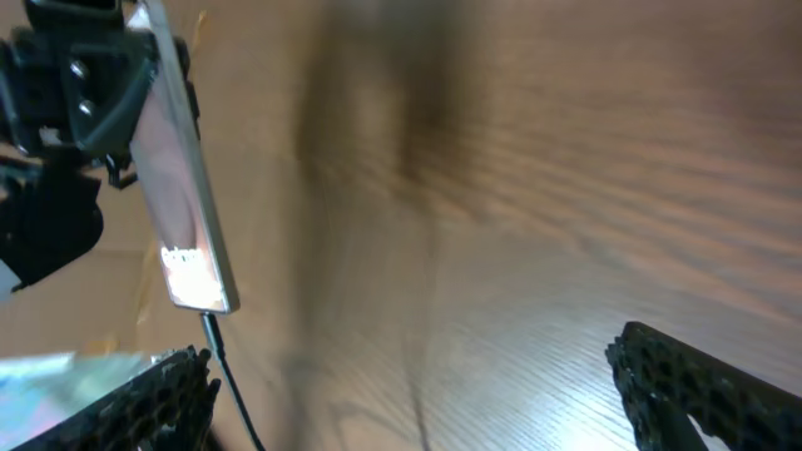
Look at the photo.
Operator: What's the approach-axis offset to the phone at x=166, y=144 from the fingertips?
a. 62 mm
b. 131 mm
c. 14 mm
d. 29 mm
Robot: b
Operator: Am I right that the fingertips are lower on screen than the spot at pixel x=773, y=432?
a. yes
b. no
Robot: b
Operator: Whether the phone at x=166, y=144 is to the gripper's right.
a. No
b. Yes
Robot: a
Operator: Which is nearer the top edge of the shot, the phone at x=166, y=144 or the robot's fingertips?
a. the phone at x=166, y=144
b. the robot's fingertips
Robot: a
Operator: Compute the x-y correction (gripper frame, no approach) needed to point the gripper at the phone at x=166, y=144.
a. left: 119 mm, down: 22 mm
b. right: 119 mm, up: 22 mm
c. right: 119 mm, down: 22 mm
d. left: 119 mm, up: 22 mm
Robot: d
